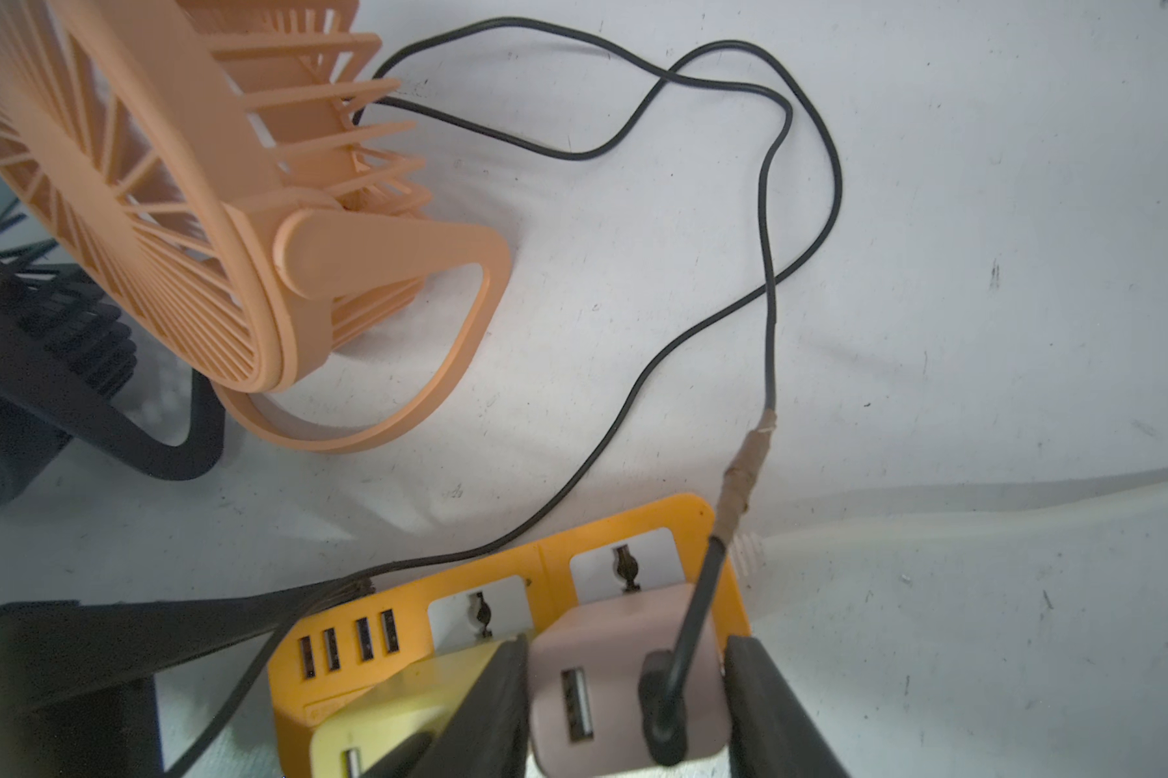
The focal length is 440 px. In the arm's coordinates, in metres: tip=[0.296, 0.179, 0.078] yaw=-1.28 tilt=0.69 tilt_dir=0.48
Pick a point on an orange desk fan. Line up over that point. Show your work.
Orange desk fan: pixel (255, 234)
Where the gripper would land: (615, 655)
Offset right in the picture ~ -0.079 m
Offset up in the picture ~ 0.085 m
Picture right, in the arm's axes = (cos(yaw), sin(yaw)) = (cos(-1.28), sin(-1.28)) = (0.287, -0.958)
Picture up, in the arm's axes = (-sin(yaw), cos(yaw)) = (0.958, 0.287)
Move = offset right * picture right + offset up * picture up = -0.079 * (0.287, -0.958) + 0.085 * (0.958, 0.287) = (0.059, 0.100) m
Goal = tip + move = (0.296, 0.179) + (0.059, 0.100) = (0.355, 0.279) m
Length of the move = sqrt(0.059**2 + 0.100**2) = 0.116 m
Lined up before moving (within 0.02 m)? 0.116 >= 0.02, so no
